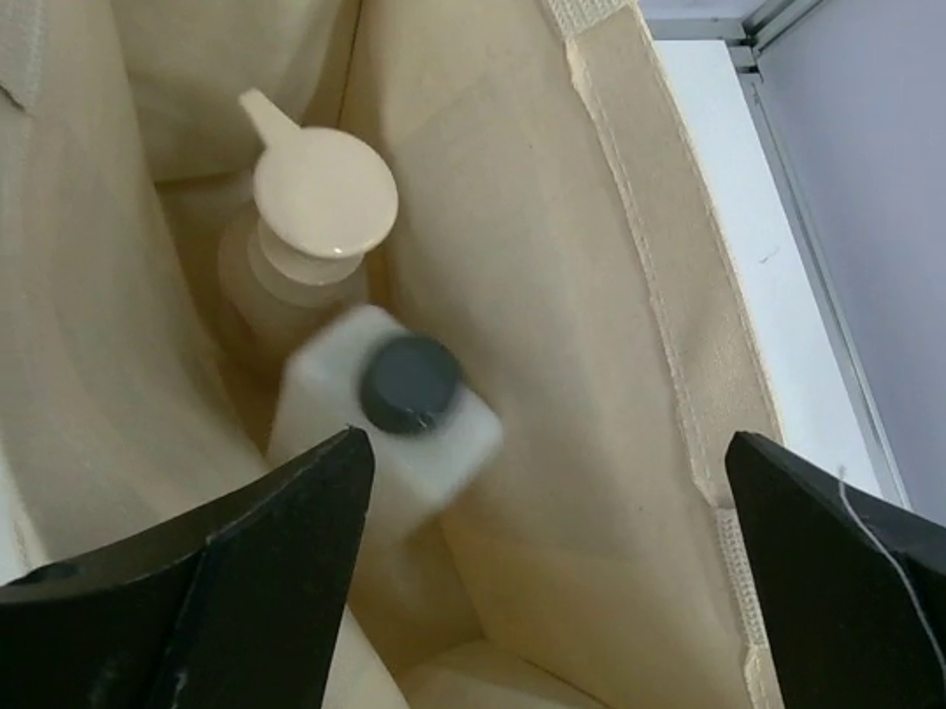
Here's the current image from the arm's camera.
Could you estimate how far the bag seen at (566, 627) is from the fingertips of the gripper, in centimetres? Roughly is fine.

I'd put it at 16 centimetres.

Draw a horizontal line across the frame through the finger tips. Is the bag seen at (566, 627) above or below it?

In the frame, the bag seen at (566, 627) is below the finger tips.

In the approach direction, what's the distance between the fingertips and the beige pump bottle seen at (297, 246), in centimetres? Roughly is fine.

The beige pump bottle seen at (297, 246) is 9 centimetres ahead.

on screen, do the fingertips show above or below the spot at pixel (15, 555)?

In the shot, the fingertips are above the spot at pixel (15, 555).

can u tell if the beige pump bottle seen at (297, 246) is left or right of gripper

My answer: left.

